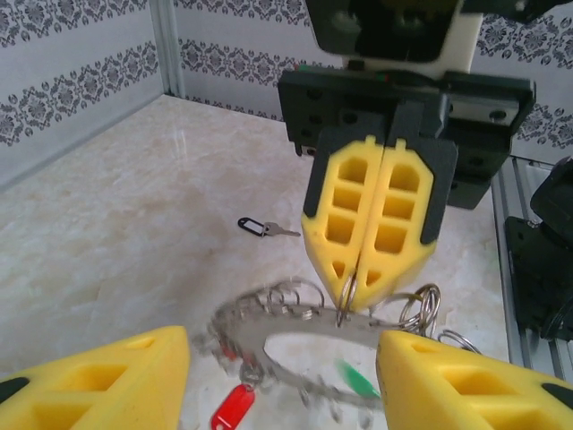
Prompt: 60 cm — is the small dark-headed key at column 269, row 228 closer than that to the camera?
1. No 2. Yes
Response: 2

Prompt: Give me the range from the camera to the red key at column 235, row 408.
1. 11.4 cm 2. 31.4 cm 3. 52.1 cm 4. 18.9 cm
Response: 2

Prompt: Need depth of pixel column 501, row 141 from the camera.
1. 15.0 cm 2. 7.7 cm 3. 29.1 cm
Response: 1

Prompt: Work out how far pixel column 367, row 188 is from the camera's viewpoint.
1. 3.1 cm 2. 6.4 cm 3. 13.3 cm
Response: 3

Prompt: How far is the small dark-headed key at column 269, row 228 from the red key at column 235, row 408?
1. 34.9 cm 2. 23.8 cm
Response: 2

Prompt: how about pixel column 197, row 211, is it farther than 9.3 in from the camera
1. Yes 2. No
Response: 1

